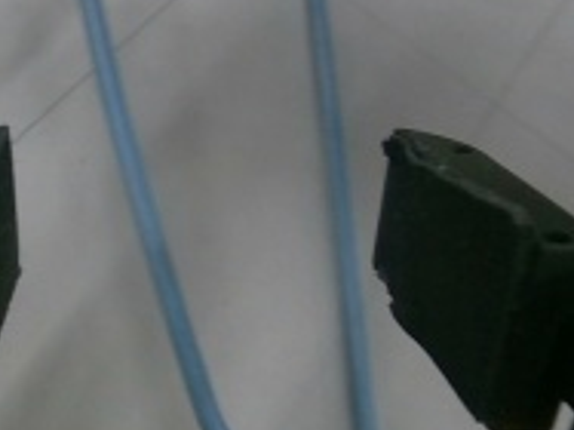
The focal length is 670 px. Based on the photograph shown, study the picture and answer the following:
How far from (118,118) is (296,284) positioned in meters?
0.061

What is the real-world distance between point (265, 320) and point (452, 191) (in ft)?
0.226

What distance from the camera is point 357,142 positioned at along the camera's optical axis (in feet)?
0.617

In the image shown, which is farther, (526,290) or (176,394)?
(176,394)

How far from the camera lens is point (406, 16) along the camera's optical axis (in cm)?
21.5

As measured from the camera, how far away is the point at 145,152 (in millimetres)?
164

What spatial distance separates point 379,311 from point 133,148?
0.072 metres

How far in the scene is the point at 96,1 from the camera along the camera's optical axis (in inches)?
7.07

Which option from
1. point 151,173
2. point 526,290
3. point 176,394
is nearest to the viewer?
point 526,290

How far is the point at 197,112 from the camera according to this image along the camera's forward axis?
6.89 inches

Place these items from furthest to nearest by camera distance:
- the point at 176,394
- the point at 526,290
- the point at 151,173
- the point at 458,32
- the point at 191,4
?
the point at 458,32 > the point at 191,4 > the point at 151,173 > the point at 176,394 > the point at 526,290

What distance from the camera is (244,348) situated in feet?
0.496

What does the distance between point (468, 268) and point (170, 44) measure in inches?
4.54

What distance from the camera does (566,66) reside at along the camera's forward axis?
227mm

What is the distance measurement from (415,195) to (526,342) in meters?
0.029

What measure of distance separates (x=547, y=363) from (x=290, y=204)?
9.0 cm

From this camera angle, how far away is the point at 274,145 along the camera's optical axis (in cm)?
17.8

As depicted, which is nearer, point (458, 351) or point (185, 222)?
point (458, 351)

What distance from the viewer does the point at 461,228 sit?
98 millimetres

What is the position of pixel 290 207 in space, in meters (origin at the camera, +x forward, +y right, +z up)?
(0.172, 0.000, 0.002)

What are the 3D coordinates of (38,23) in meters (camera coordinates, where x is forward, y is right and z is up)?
(0.170, -0.066, 0.052)

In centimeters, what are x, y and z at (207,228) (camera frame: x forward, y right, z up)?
(16.1, -2.0, -0.3)

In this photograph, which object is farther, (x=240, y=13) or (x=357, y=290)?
(x=240, y=13)
